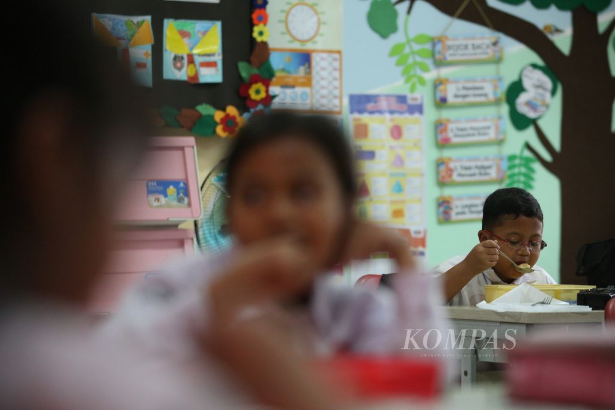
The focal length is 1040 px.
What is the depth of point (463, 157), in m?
4.907
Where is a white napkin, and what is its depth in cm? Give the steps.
Location: (527, 302)
Edges: (477, 304), (590, 308)
Size in the image = sqrt((590 - 477)^2 + (308 - 304)^2) = 113 px
Physical size ≈ 36.4 cm
Depth = focal length * physical size / size in the image = 1040 * 36.4 / 113 = 335.0 cm
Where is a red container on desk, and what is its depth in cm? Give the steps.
Location: (383, 377)
Edges: (316, 367), (441, 380)
Size in the image = sqrt((441 - 316)^2 + (380 - 367)^2) = 126 px
Physical size ≈ 19.3 cm
Depth = focal length * physical size / size in the image = 1040 * 19.3 / 126 = 159.3 cm
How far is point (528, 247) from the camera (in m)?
3.650
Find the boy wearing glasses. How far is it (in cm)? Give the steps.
Location: (504, 237)
Edges: (453, 305), (537, 201)
Size in the image = sqrt((537 - 453)^2 + (305 - 201)^2) = 134 px
Physical size ≈ 47.4 cm
Depth = focal length * physical size / size in the image = 1040 * 47.4 / 134 = 367.9 cm
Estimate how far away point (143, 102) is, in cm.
140.1
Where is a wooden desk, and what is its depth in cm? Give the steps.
Location: (503, 328)
Edges: (460, 340), (604, 312)
Size in the image = sqrt((604 - 460)^2 + (340 - 312)^2) = 147 px
Physical size ≈ 45.1 cm
Depth = focal length * physical size / size in the image = 1040 * 45.1 / 147 = 319.1 cm
